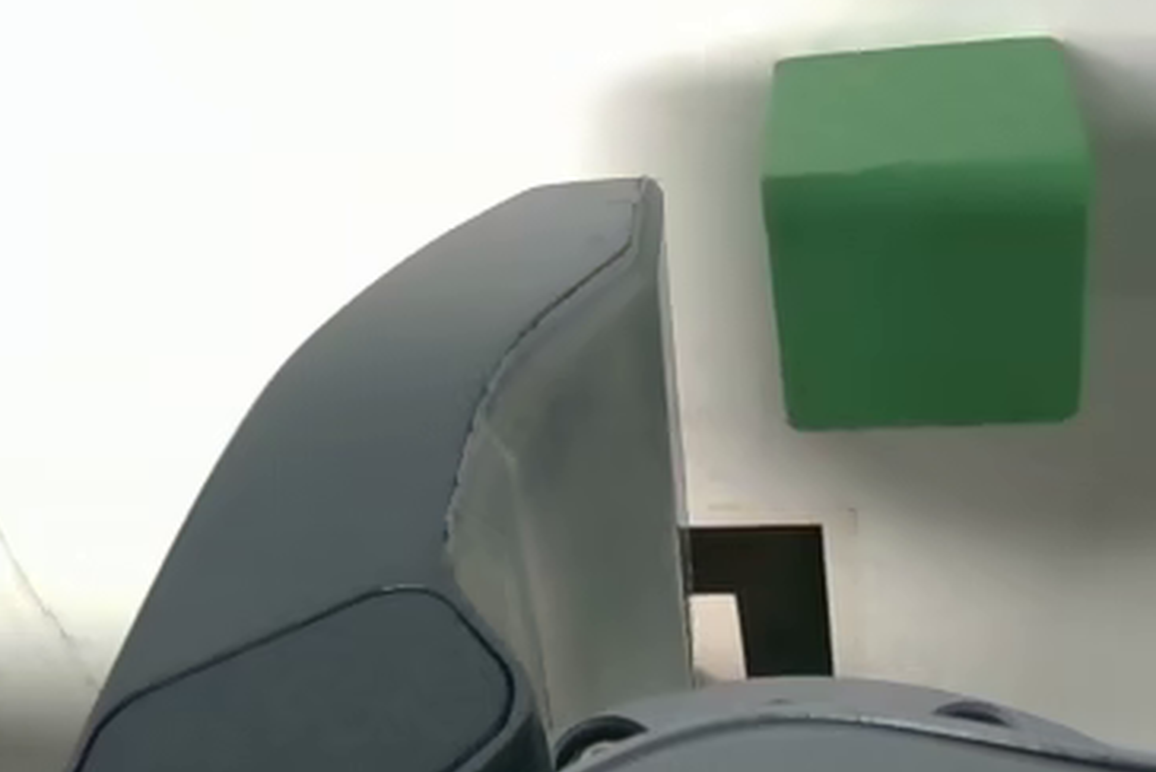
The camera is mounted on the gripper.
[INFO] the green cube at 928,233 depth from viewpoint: 0.150 meters
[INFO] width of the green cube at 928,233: 0.038 meters
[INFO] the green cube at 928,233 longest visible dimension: 0.054 meters
